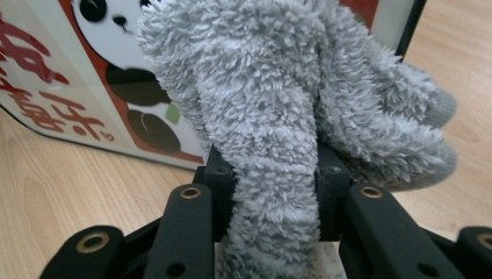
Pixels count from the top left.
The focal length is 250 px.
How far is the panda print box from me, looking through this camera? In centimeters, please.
11.6 cm
